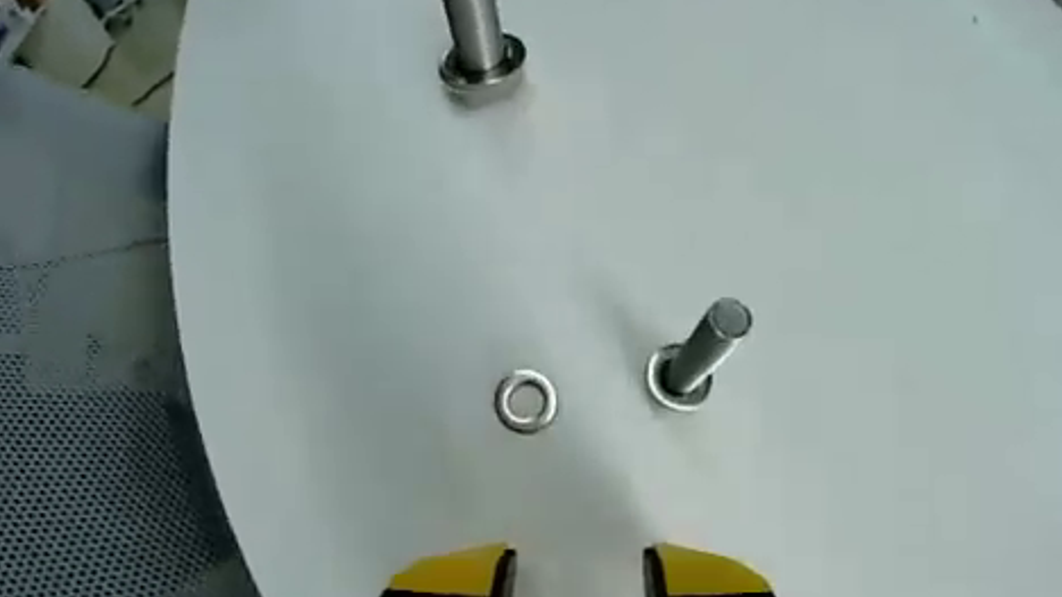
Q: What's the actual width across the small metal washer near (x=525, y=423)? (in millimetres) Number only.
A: 19
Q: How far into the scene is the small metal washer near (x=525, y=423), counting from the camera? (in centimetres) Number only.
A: 15
